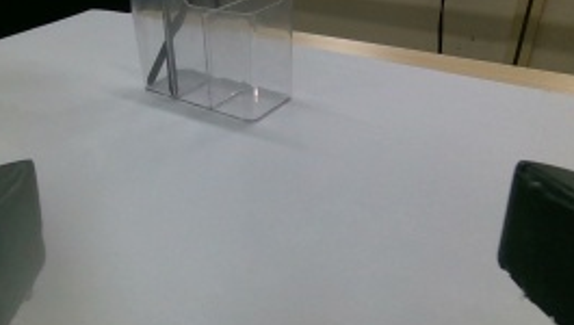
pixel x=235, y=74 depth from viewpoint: 342 mm
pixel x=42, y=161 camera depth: 314 mm
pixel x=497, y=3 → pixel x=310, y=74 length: 1175 mm
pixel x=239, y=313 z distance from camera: 211 mm
